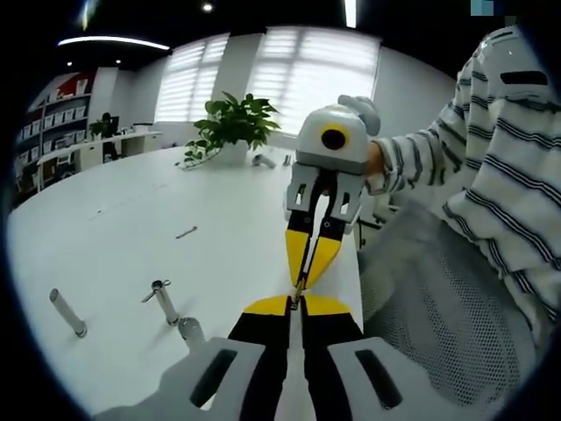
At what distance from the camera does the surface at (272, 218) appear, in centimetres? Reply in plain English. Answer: About 43.6cm.
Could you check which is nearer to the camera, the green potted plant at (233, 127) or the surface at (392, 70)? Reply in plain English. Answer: The nearer one is the green potted plant at (233, 127).
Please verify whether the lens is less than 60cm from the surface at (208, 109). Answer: No
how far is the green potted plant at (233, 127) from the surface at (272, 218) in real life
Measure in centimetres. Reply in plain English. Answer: That's roughly 54.1cm.
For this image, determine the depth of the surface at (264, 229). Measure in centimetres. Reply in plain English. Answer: The surface at (264, 229) sits about 38.4cm away.
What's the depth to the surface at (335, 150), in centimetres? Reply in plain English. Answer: About 17.0cm from the camera.
